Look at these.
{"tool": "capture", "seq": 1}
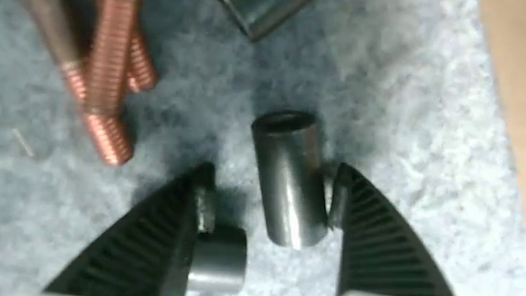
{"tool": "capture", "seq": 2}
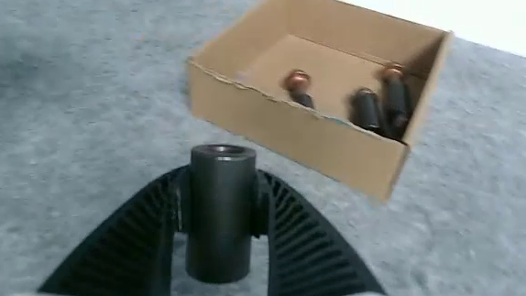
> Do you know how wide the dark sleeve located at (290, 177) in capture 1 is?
Approx. 0.017 m.
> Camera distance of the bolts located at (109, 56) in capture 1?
Approx. 0.093 m.
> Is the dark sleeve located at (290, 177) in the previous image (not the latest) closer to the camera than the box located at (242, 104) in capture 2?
Yes.
